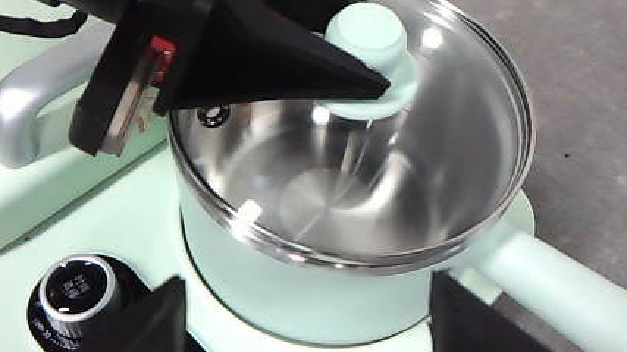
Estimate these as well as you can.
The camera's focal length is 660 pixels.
How big is the gap between the gripper tips and the lid at column 310, row 184?
Answer: 227 mm
